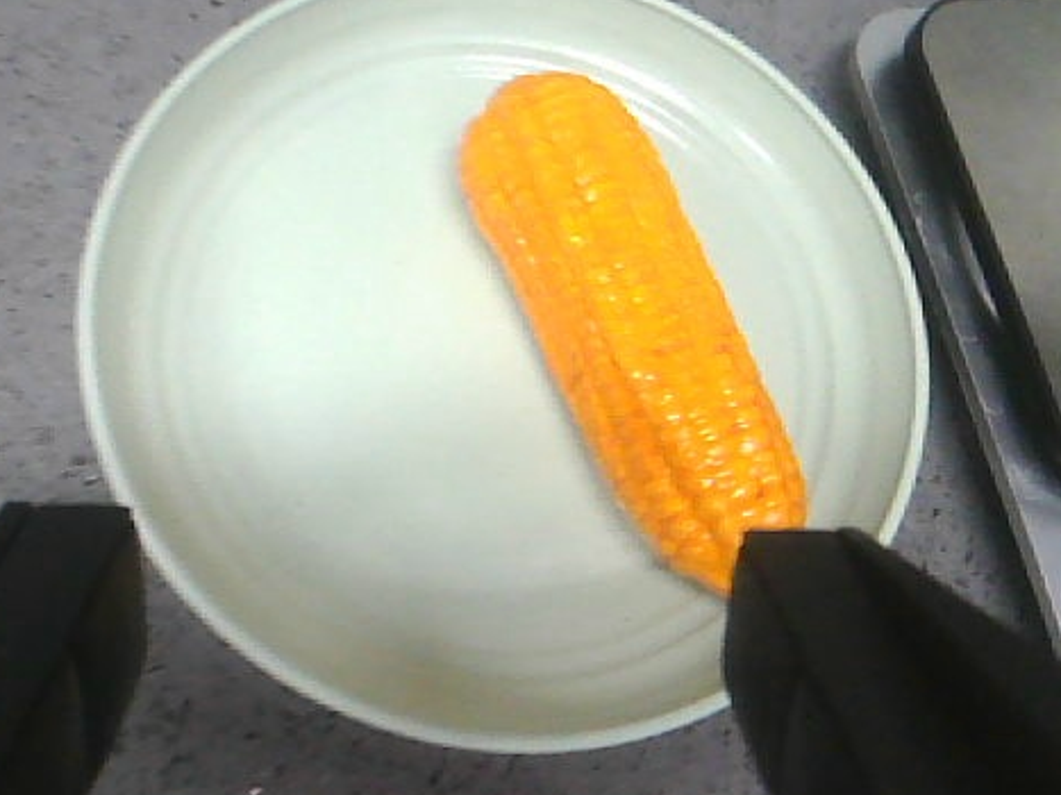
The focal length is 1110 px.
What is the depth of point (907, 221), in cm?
30.3
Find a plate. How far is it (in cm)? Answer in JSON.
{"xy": [282, 412], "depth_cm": 26.4}
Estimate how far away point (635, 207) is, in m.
0.260
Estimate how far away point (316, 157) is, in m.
0.294
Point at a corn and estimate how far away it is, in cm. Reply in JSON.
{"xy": [630, 323], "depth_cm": 25.0}
